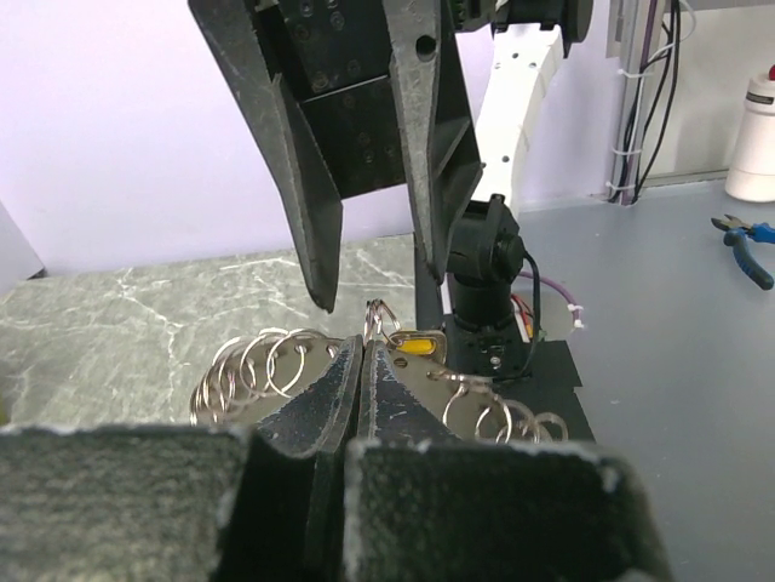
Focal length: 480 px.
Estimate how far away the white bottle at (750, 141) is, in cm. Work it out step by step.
Actual span: about 16.0 cm
Endpoints: (750, 81), (750, 200)
Span in the image = 200 - 81 = 119 px
Distance = focal length * actual span / span in the image = 480 * 16.0 / 119 = 64.5 cm
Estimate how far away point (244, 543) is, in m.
0.037
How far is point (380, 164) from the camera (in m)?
0.216
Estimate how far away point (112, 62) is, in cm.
66.3
